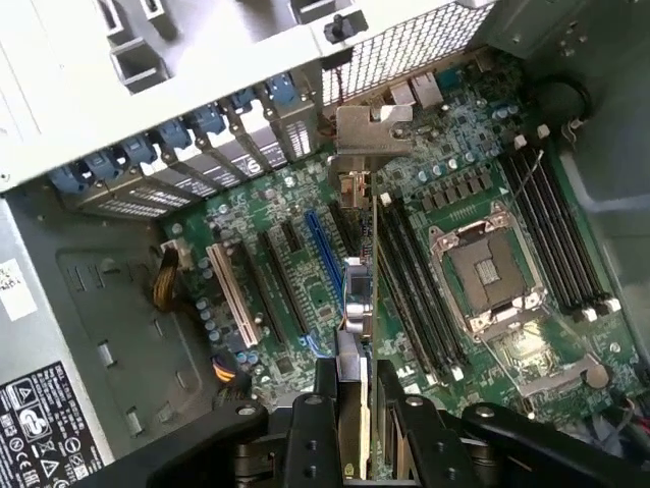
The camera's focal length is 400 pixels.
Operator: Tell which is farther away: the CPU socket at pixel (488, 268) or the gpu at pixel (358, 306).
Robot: CPU socket
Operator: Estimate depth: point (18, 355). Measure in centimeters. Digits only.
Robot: 18.1
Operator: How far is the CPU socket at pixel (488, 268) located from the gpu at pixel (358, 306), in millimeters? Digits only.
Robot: 216
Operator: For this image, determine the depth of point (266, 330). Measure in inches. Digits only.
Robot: 12.8
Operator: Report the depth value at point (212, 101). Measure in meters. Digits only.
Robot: 0.177
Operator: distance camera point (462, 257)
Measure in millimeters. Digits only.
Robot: 323
